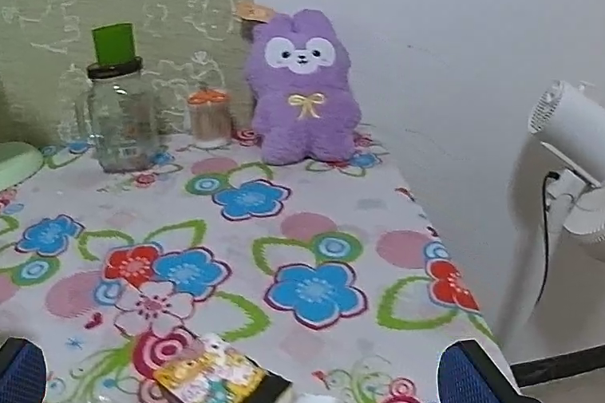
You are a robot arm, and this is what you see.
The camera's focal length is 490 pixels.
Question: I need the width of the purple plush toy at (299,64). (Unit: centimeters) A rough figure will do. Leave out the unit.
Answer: 12

